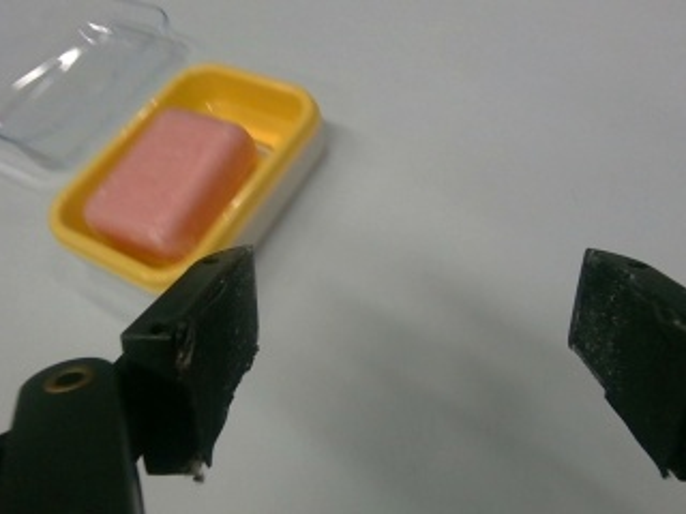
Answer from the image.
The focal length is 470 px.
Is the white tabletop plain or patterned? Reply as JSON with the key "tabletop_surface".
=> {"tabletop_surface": "plain"}
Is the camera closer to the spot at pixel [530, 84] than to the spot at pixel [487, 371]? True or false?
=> False
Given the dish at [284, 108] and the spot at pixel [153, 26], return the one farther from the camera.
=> The spot at pixel [153, 26] is deeper.
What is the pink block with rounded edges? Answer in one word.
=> Soap
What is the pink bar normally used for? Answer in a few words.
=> Washing hands or body
